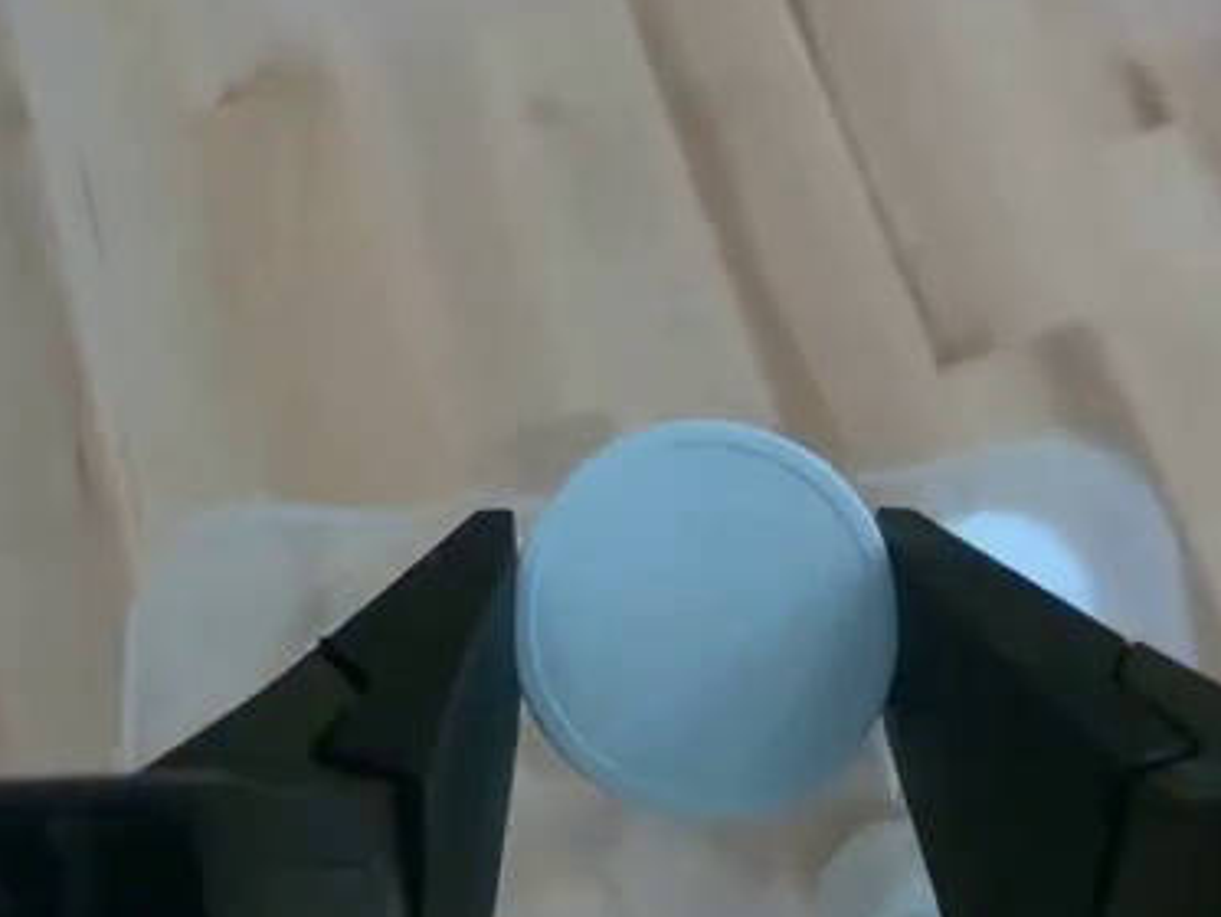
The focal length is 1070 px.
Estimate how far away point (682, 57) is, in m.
0.298
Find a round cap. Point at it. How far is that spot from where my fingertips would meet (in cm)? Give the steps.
Where the fingertips would meet: at (718, 566), depth ≈ 10.9 cm
Round cap: at (708, 617), depth ≈ 9.4 cm
Forward = object depth - fingertip depth = 9.4 - 10.9 = -1.5 cm
Right of the fingertips ≈ -0.2 cm
Down from the fingertips ≈ 0.2 cm
Straight-line distance = √(forward² + right² + down²) = √((-1.5)² + (-0.2)² + 0.2²) = 1.5 cm
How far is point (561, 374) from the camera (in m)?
0.286
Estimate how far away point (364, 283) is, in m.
0.295
